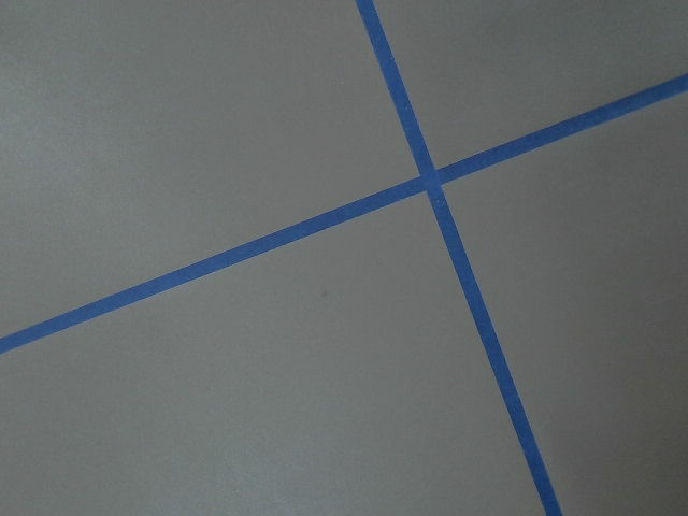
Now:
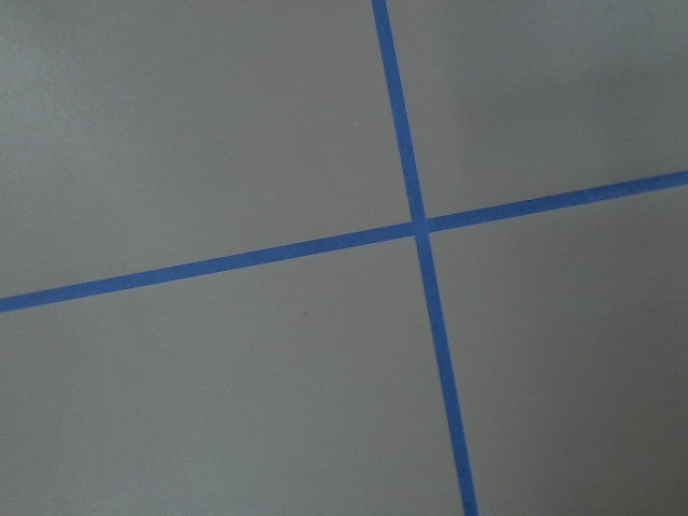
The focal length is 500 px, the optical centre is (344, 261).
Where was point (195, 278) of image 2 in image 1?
[204, 278]
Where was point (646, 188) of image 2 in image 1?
[675, 90]
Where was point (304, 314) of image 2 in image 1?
[324, 295]
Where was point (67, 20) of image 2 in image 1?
[20, 33]
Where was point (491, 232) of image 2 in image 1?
[509, 171]
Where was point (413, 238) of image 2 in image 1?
[425, 193]
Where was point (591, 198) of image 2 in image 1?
[614, 113]
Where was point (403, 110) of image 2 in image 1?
[390, 56]
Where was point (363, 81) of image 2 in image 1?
[341, 32]
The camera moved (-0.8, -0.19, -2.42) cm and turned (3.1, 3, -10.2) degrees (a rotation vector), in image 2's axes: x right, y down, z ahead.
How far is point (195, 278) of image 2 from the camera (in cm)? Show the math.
Same point in image 1: (204, 278)
Lens distortion: small
Corrected for the turn = (204, 278) rotated by (-3.1, -3, 10.2) degrees = (172, 278)
Shift in x = 172 - 195 = -23 px
Pixels from centre = 172 - 344 = -172 px
Depth = (focal length * move right - pixels from centre * move ahead) / shift = (500 * (-0.8) - (-172) * (-2.42)) / (-23) = (-400 - 416.24) / (-23) = -816.24 / (-23) = 35.5 cm
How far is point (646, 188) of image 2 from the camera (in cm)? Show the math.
Same point in image 1: (675, 90)
Lens distortion: small
Corrected for the turn = (675, 90) rotated by (-3.1, -3, 10.2) degrees = (656, 180)
Shift in x = 656 - 646 = 10 px
Pixels from centre = 656 - 344 = 312 px
Depth = (focal length * move right - pixels from centre * move ahead) / shift = (500 * (-0.8) - 312 * (-2.42)) / 10 = (-400 - (-755.04)) / 10 = 355.04 / 10 = 35.5 cm
